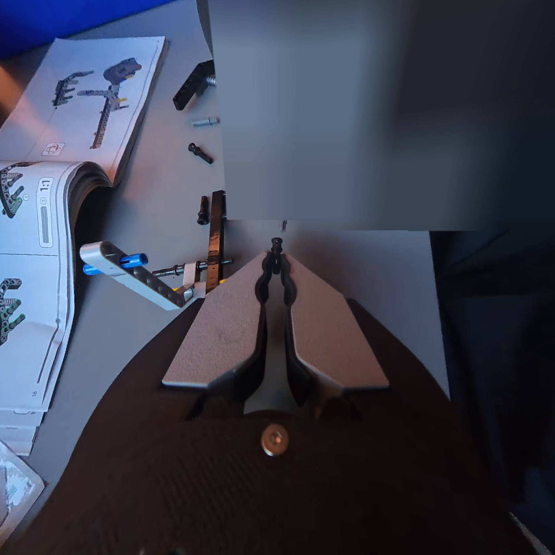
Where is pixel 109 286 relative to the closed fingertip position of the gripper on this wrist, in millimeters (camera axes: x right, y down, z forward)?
(-119, 21, 14)

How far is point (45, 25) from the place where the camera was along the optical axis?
0.817ft

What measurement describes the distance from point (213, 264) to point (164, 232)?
61 millimetres

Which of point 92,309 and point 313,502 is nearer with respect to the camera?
point 313,502

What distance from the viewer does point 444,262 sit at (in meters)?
0.20

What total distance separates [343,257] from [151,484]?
0.15 metres

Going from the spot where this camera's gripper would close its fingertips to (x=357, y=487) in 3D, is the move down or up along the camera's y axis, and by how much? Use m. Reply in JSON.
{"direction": "down", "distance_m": 0.054}

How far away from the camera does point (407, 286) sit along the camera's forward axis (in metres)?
0.16

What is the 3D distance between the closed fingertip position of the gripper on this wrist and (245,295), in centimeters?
6.1

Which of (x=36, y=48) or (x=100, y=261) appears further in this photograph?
(x=36, y=48)

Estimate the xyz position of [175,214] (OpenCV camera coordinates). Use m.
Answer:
(-0.081, -0.050, 0.185)

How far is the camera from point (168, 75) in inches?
9.42

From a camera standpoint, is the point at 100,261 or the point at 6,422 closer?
the point at 100,261

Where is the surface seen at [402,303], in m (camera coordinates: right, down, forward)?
(0.085, 0.018, 0.158)

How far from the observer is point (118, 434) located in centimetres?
5.4

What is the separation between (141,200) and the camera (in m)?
0.19

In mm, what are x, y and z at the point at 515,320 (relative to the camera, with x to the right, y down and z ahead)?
(147, 27, 144)

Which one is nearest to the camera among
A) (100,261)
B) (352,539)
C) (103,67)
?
(352,539)

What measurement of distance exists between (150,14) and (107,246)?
366mm

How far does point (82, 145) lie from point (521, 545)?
317 mm

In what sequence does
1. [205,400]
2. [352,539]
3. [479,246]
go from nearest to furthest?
[352,539]
[205,400]
[479,246]

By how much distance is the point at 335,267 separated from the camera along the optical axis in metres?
0.17

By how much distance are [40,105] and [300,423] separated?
1.166 ft

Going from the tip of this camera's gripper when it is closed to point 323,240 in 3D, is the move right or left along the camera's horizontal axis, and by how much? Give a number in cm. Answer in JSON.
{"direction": "right", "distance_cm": 3.5}

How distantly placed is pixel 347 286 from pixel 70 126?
0.940 feet

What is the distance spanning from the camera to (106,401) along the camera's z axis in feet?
0.20

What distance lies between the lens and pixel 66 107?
22.5 centimetres
